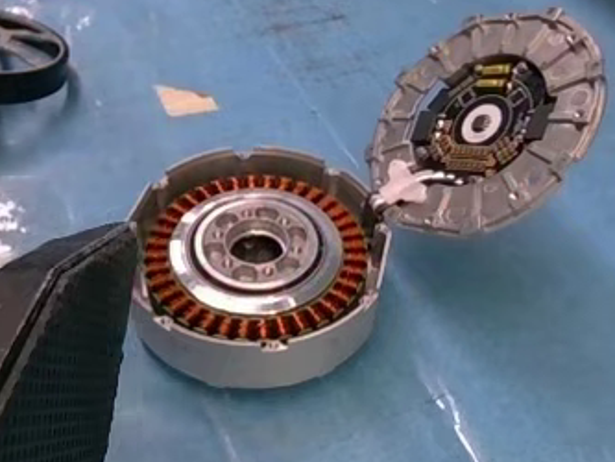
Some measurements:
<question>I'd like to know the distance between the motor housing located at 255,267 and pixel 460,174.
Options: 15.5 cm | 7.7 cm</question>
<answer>7.7 cm</answer>
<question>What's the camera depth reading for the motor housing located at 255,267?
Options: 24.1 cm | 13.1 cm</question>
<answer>24.1 cm</answer>
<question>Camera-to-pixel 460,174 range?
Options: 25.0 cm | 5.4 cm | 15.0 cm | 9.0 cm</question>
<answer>25.0 cm</answer>
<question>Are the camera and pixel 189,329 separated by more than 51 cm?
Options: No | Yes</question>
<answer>No</answer>
